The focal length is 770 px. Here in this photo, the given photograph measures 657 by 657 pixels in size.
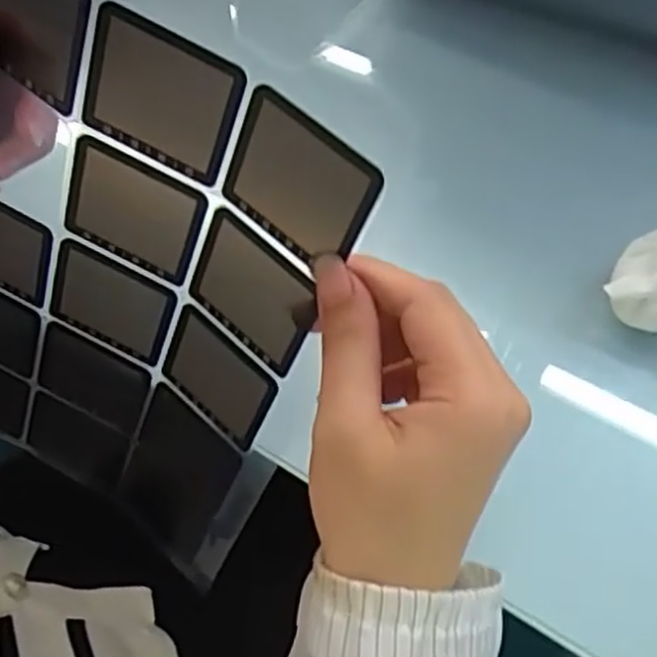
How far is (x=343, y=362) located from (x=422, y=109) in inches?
13.27

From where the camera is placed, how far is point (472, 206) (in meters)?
0.612

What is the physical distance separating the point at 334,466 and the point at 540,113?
0.344 metres

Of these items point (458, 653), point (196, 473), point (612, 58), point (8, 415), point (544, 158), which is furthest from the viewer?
point (544, 158)

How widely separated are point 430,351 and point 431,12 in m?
0.350

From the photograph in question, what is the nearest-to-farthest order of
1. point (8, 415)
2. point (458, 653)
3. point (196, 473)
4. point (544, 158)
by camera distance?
1. point (458, 653)
2. point (196, 473)
3. point (8, 415)
4. point (544, 158)

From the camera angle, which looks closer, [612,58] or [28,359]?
[28,359]

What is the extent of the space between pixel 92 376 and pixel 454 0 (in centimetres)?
34.4

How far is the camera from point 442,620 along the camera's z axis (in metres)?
0.242

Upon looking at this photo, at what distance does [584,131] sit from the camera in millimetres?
504

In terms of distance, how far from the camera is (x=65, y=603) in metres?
0.392

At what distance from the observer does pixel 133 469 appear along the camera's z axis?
1.311 feet

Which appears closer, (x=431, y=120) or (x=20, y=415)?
(x=20, y=415)

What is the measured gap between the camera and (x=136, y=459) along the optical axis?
0.393m

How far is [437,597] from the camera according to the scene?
0.791 feet

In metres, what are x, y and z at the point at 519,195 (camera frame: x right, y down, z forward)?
(0.142, -0.100, 0.582)

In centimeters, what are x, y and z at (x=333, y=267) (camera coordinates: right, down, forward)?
(0.2, -2.1, 26.3)

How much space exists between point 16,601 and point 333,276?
9.76 inches

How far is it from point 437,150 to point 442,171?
0.078 ft

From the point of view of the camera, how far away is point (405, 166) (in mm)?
600

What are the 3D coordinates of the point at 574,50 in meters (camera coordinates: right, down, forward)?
(0.154, -0.174, 0.489)

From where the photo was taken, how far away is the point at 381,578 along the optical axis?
235mm

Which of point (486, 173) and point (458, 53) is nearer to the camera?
point (458, 53)
